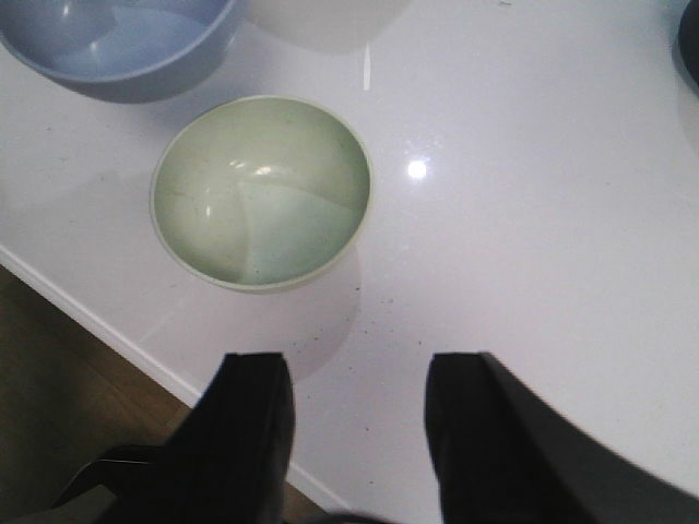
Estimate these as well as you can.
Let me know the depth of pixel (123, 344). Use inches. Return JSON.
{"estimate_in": 13.6}
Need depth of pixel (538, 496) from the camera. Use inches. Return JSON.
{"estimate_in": 3.0}
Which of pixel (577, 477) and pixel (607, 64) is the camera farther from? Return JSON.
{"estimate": "pixel (607, 64)"}
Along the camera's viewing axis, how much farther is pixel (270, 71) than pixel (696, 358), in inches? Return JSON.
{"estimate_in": 3.9}
